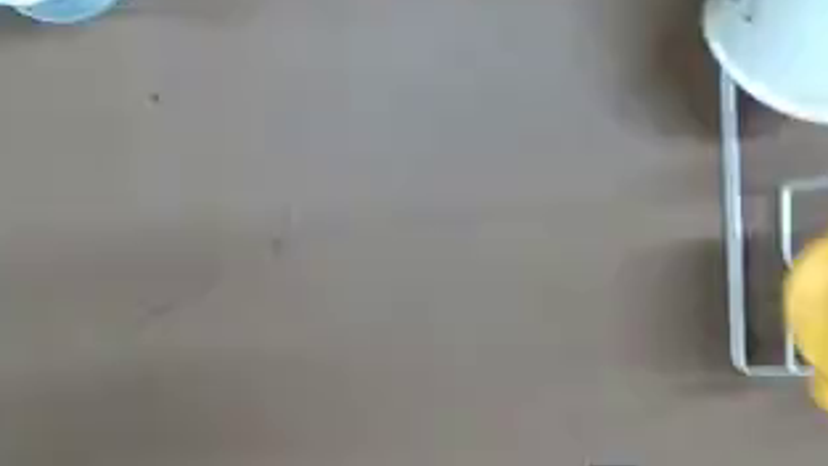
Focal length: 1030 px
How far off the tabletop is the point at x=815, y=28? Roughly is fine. It's 13 cm up.
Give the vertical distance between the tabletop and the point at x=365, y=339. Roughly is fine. Its height is 0 cm.
